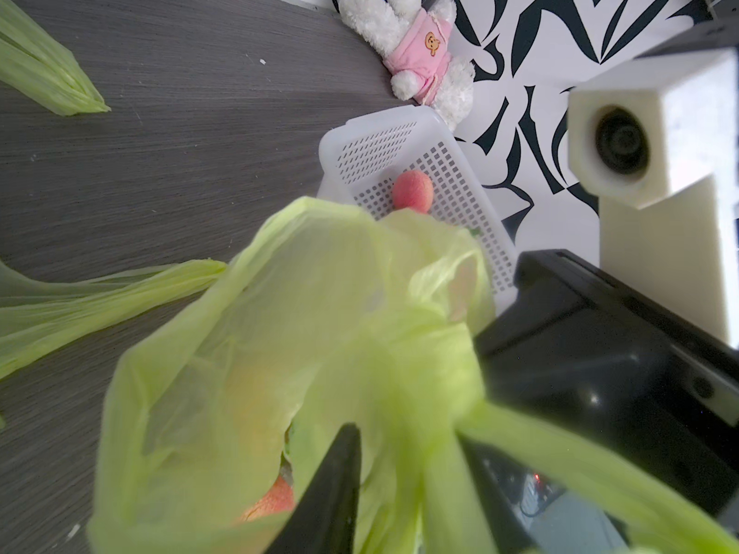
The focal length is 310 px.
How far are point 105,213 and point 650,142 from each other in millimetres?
339

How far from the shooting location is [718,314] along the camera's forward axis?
0.274ft

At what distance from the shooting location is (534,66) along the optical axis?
58.4 cm

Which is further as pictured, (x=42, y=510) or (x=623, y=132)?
(x=42, y=510)

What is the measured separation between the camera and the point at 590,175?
88mm

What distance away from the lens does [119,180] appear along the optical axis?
0.276 meters

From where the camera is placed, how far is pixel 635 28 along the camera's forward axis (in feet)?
1.545

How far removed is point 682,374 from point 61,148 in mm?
395

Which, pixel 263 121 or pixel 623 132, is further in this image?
pixel 263 121

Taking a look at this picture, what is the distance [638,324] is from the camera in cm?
9.2

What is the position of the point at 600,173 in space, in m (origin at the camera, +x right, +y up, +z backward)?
(0.069, 0.029, -0.085)

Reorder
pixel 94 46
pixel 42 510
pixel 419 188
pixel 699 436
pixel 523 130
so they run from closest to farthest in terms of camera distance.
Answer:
pixel 699 436
pixel 42 510
pixel 94 46
pixel 419 188
pixel 523 130

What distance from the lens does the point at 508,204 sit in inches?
28.13

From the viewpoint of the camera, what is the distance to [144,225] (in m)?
0.278

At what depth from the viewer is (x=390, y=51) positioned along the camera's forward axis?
0.554 meters

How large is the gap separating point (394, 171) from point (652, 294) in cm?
42.5

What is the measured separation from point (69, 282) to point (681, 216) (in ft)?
1.121

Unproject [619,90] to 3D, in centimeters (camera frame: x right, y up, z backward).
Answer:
(6.2, 4.4, -7.0)

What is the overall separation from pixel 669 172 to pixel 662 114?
1.4 cm

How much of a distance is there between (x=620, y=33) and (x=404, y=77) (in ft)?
1.245

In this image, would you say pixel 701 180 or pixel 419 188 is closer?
pixel 701 180

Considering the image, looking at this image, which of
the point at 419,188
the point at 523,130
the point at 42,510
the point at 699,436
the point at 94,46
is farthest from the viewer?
the point at 523,130

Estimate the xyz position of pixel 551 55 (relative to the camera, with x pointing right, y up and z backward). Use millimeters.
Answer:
(355, 404, -560)
